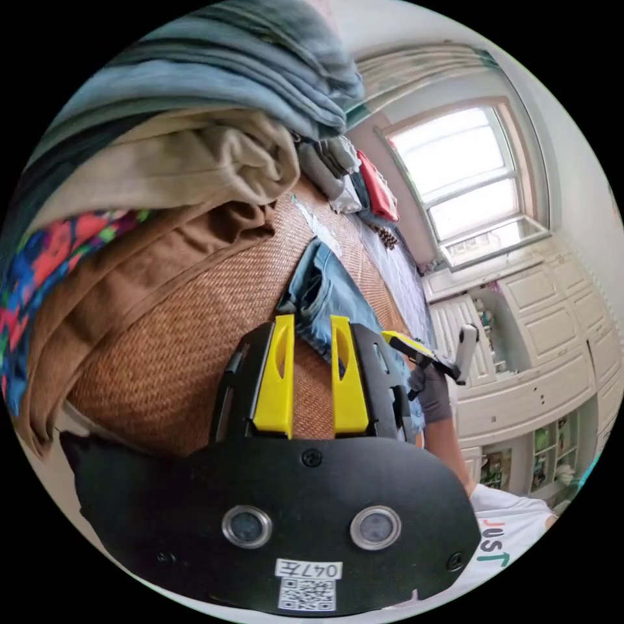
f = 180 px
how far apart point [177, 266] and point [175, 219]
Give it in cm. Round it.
5 cm or so.

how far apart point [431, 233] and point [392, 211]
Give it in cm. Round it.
230 cm or so.

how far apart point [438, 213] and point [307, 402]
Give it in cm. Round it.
365 cm or so.

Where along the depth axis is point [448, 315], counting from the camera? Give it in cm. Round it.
Roughly 221 cm.

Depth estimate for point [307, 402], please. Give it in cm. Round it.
27 cm.

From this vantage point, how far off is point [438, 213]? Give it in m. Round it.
2.45 m from the camera.

